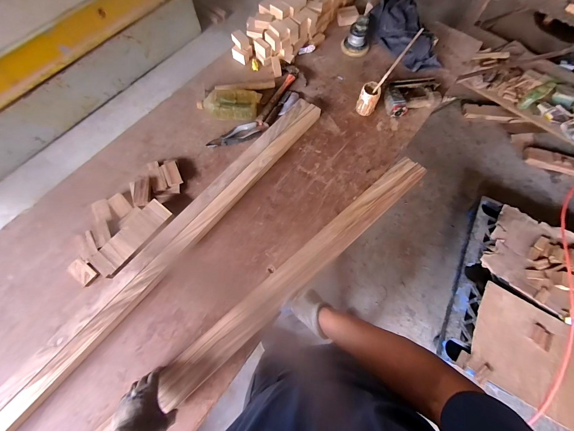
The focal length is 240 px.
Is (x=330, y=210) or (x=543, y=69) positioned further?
(x=543, y=69)

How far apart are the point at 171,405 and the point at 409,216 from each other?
154.4cm

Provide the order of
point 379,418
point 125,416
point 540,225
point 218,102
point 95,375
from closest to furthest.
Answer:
point 379,418 < point 125,416 < point 95,375 < point 218,102 < point 540,225

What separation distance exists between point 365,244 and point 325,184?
2.626ft

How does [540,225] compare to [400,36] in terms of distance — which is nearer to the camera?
[400,36]

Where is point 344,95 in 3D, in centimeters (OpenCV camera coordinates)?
(22.5, -46.9, 95.0)

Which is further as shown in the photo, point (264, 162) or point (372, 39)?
point (372, 39)

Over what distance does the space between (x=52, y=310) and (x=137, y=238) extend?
0.286 metres

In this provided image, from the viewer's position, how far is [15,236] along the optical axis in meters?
0.715

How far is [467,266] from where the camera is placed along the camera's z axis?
1347 mm

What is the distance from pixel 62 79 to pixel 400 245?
7.708ft

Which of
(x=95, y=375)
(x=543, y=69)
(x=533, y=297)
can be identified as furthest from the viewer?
(x=543, y=69)

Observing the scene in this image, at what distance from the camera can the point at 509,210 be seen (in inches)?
56.10

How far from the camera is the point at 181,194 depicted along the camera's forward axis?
80.0 centimetres

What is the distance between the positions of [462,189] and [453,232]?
325 millimetres

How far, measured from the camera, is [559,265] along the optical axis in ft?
4.220

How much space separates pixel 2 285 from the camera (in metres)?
0.675

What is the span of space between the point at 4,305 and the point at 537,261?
7.297 feet

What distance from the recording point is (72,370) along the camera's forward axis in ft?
1.992

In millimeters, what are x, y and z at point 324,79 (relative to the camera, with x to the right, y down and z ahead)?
(148, -538, 961)

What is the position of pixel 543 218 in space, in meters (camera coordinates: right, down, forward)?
(1.480, 0.019, 1.406)

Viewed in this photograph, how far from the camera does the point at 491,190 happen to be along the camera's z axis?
1.559 m

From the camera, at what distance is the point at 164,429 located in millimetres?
514
